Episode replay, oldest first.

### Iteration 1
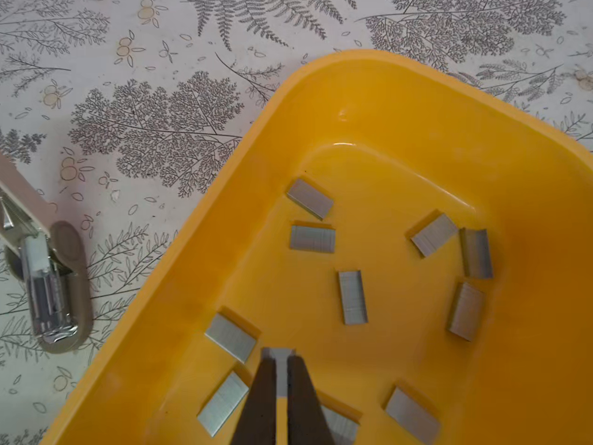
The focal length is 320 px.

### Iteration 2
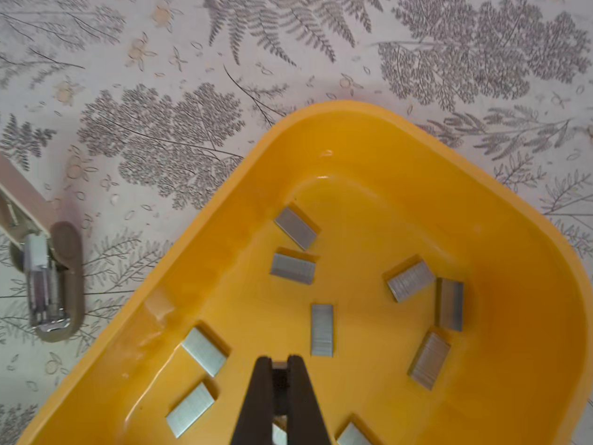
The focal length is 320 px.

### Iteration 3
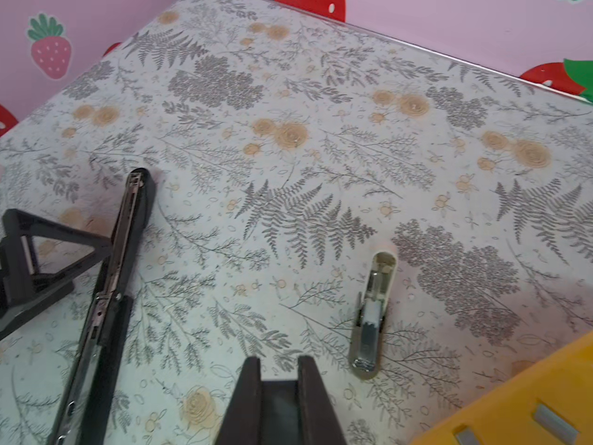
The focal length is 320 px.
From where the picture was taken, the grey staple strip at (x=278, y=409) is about 8 cm away.
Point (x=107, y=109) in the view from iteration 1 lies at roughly 21 cm from the camera.
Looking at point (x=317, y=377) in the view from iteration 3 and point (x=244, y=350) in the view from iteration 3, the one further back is point (x=244, y=350) in the view from iteration 3.
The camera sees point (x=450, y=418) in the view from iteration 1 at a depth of 17 cm.
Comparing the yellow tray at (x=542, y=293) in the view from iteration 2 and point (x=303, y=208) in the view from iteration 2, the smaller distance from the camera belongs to the yellow tray at (x=542, y=293) in the view from iteration 2.
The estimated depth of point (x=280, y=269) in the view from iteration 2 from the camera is 20 cm.
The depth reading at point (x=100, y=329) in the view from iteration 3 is 29 cm.
